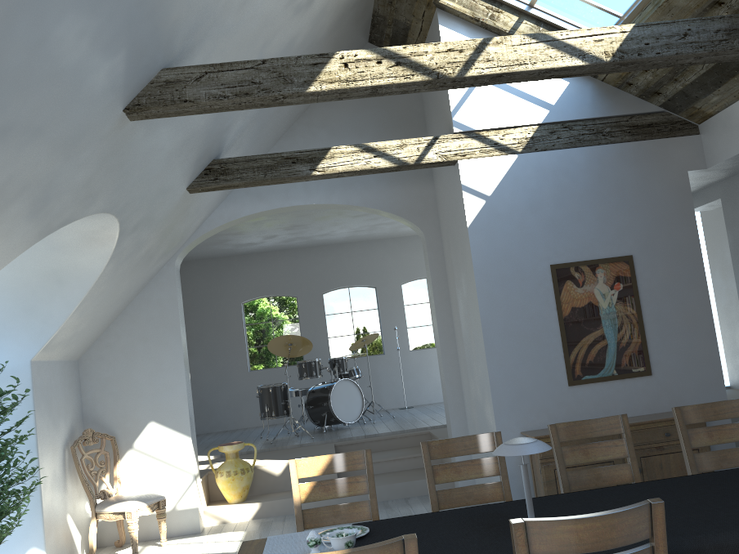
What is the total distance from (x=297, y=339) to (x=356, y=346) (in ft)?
4.03

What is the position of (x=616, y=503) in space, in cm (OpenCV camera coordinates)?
(110, 101, 322)

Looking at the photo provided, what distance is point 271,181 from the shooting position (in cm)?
627

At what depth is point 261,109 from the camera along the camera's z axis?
20.7ft

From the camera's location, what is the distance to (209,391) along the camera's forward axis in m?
12.3

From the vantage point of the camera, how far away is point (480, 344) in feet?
20.7

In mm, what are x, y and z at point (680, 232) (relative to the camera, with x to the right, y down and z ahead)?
(2733, -392, 6373)

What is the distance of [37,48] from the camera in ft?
10.3

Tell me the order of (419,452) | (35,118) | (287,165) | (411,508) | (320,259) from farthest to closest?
(320,259), (419,452), (411,508), (287,165), (35,118)

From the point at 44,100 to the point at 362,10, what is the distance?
393cm

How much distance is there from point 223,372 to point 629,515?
1071cm

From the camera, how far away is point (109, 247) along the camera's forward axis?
5.71 metres

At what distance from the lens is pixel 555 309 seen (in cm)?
623

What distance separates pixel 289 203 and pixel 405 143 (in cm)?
167

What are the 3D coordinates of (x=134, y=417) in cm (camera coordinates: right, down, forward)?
(-231, 139, 713)

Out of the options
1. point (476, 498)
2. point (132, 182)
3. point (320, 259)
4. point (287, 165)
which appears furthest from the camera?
point (320, 259)

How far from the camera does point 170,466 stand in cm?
711

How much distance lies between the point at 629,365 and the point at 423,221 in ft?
8.25

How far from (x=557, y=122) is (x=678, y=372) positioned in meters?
2.41

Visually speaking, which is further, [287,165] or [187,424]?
[187,424]

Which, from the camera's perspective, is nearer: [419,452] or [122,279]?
[122,279]

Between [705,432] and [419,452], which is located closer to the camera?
[705,432]

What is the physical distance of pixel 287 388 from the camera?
1018 centimetres
